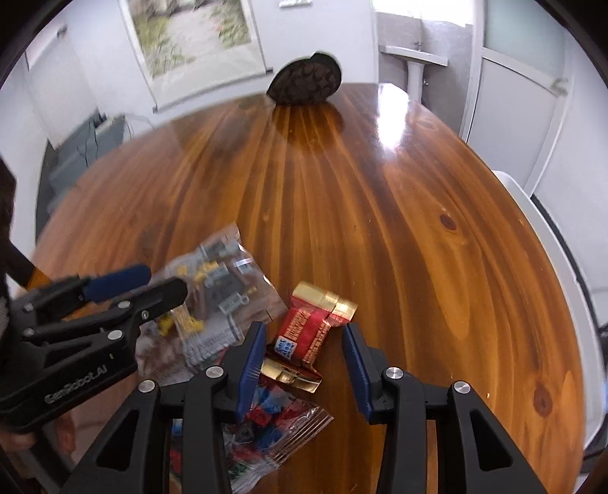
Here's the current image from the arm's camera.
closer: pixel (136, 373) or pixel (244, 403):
Pixel (244, 403)
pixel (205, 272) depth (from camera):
15.9 cm
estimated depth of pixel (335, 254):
16.8 cm
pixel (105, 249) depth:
21.5 cm
